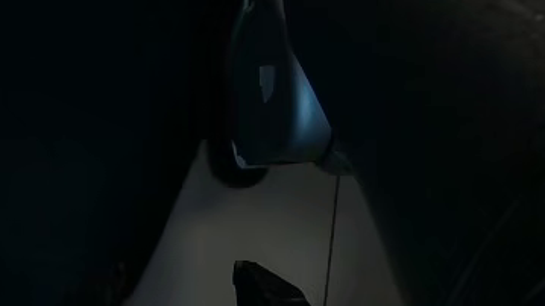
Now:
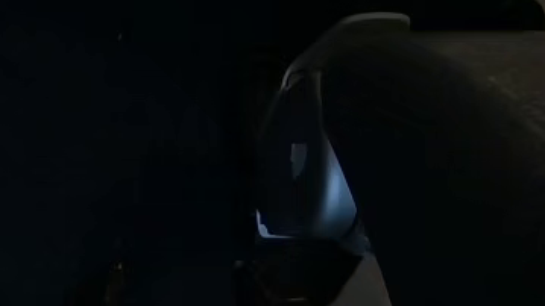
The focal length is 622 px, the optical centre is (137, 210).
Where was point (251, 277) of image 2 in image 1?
on the gripper
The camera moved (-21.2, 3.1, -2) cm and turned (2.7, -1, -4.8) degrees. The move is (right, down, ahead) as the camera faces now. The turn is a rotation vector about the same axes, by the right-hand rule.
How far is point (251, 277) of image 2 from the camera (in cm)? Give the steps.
In image 1: it moves with the camera, so can't triangulate
Estimated depth ≈ 9.6 cm
